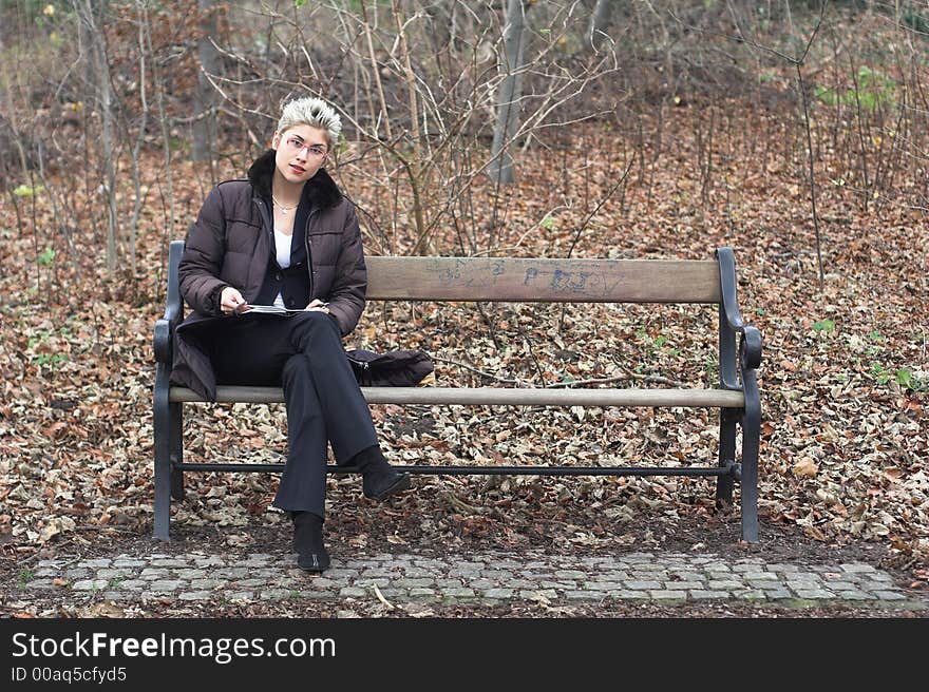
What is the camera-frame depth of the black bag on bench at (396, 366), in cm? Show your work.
Opposite edges: (352, 368), (434, 368)
True size across the line of sight ≈ 34.5 cm
Size in the image = 434 - 352 = 82 px
Focal length ≈ 1170 px
Distance = focal length * true size / size in the image = 1170 * 34.5 / 82 = 492.3 cm
